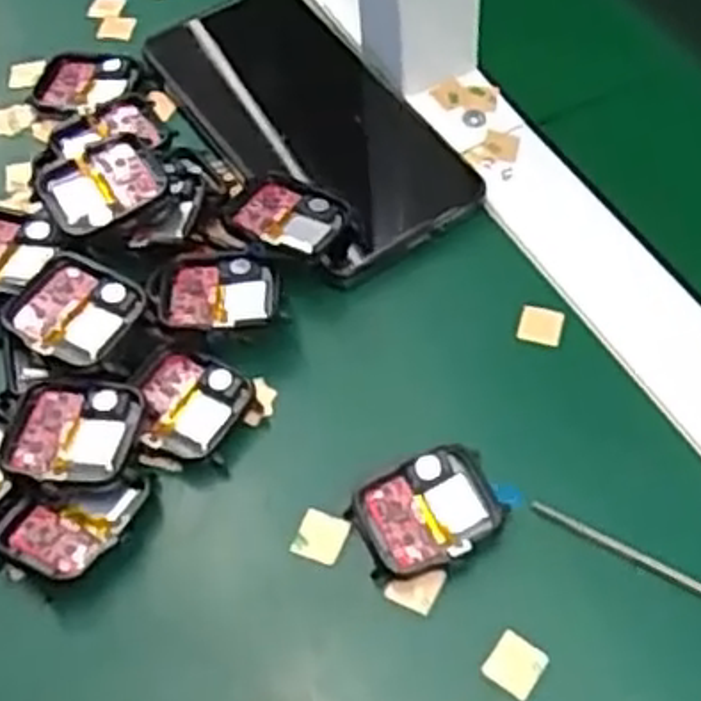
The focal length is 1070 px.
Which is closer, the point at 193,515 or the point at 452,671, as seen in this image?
the point at 452,671

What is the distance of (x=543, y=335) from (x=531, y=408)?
0.095ft

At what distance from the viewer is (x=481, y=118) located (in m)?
0.458

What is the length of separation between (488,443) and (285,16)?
0.763 ft

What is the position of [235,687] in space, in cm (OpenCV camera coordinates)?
(-3.3, 10.0, 34.7)

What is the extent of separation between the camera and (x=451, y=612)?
351 millimetres

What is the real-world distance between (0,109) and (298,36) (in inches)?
5.25

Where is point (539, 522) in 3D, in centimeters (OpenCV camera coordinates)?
(6.4, 5.7, 36.3)

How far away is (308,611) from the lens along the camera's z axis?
0.358m

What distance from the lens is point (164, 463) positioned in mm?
388

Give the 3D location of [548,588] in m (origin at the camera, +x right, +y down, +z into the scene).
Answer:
(0.064, 0.075, 0.351)

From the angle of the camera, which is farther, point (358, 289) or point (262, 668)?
point (358, 289)

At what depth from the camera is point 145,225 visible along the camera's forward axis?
42.1 cm

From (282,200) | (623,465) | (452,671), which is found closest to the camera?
(452,671)

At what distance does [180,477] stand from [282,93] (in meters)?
0.177

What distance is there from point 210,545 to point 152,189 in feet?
0.443

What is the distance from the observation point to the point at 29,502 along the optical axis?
1.230ft

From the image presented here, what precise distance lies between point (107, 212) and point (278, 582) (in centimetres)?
15.2

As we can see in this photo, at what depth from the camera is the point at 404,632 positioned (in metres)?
0.350

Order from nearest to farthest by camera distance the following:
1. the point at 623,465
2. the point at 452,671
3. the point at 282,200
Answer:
the point at 452,671
the point at 623,465
the point at 282,200

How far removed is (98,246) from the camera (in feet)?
1.355

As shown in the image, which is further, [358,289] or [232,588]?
[358,289]

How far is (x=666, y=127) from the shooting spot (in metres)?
0.519
